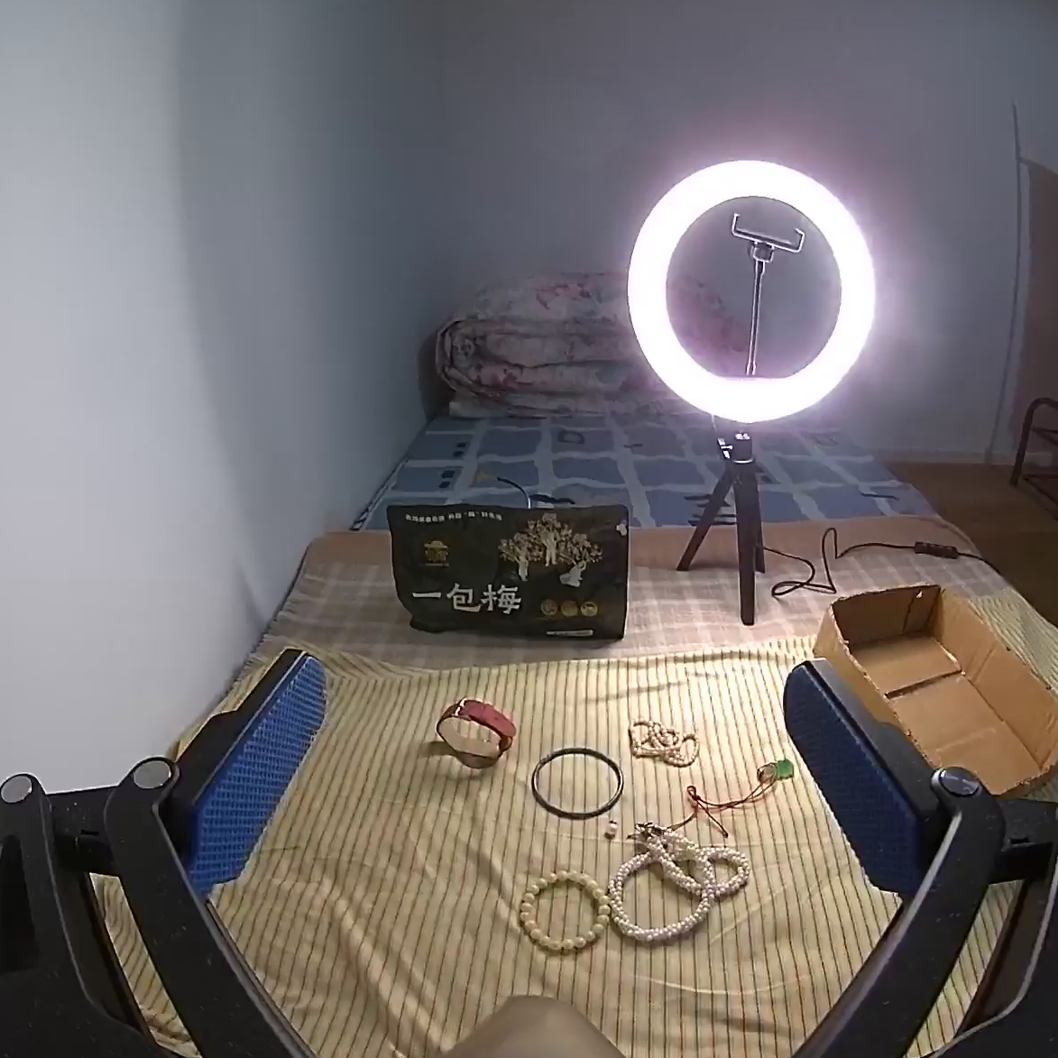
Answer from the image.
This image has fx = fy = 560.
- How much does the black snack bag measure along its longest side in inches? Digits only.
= 9.4
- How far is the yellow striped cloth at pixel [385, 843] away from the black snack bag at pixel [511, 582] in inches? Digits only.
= 11.1
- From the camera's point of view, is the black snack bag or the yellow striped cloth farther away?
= black snack bag
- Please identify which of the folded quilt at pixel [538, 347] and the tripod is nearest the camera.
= tripod
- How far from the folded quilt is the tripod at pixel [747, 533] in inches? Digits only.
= 32.4
